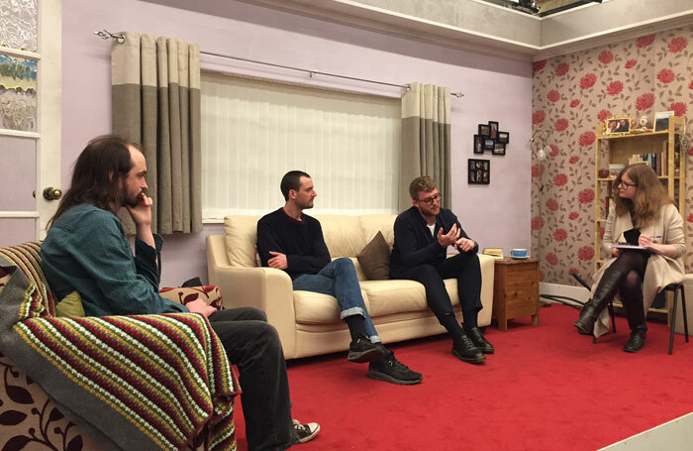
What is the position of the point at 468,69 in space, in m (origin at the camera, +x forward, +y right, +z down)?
(5.55, 1.14, -1.44)

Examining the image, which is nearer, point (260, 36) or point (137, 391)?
point (137, 391)

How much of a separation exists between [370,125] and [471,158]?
1162 mm

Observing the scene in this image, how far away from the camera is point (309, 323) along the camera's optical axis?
3312 mm

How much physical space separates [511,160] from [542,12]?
56.0 inches

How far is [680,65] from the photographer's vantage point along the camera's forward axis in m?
4.86

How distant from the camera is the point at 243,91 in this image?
4316mm

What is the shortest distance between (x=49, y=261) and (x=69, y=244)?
0.08m

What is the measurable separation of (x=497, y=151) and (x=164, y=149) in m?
3.30

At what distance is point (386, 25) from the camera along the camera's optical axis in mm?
4957

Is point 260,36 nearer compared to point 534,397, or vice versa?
point 534,397

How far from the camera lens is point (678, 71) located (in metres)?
4.88

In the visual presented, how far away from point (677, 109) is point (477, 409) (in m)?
3.57

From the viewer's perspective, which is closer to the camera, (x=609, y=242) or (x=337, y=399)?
(x=337, y=399)

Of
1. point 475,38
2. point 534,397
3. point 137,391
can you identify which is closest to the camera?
point 137,391

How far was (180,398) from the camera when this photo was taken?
1.53m

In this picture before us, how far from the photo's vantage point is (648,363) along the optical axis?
3.42m

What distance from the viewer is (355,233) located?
4.30m

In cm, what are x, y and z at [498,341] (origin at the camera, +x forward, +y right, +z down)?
(393, 100, 76)

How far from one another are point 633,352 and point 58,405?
331 cm

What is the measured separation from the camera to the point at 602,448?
2121 mm

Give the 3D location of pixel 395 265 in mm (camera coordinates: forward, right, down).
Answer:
(3963, 325, 262)

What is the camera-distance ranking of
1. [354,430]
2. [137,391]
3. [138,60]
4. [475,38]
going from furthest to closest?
[475,38] > [138,60] > [354,430] > [137,391]
